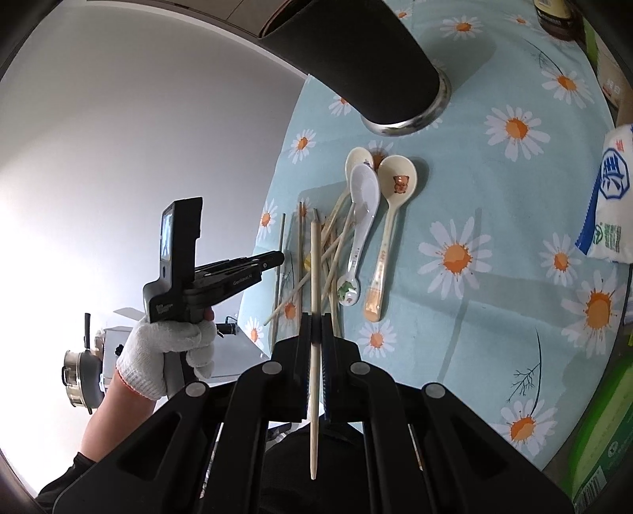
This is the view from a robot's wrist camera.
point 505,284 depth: 13.9 centimetres
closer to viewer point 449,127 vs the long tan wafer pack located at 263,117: no long tan wafer pack in this image
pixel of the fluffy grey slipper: no fluffy grey slipper in this image
